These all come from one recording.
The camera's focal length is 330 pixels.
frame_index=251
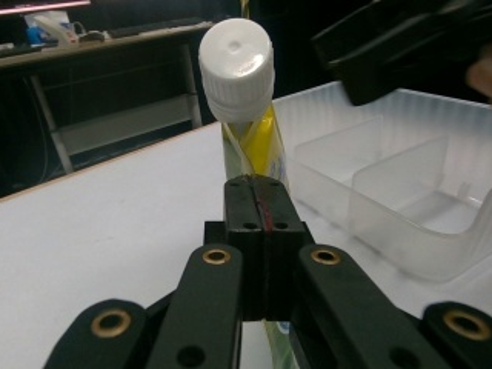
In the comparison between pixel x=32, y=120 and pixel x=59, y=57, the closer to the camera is pixel x=59, y=57.
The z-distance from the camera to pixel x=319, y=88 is 415 millimetres.
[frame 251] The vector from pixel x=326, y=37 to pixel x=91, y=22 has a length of 1746 millimetres.
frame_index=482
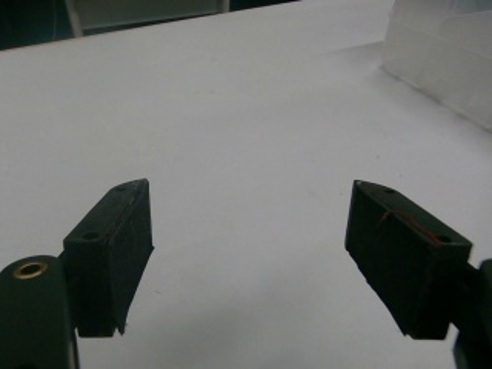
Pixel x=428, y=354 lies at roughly 160 millimetres from the camera.
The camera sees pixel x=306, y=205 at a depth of 220 millimetres.
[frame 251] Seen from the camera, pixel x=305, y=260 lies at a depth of 71 millimetres.
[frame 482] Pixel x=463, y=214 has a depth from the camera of 226 millimetres.
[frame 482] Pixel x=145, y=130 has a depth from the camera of 263 millimetres.
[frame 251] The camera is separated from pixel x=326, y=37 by 231 millimetres.
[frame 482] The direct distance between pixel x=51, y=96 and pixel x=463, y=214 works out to 338 millimetres.
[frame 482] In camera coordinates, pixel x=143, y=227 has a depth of 86 millimetres.
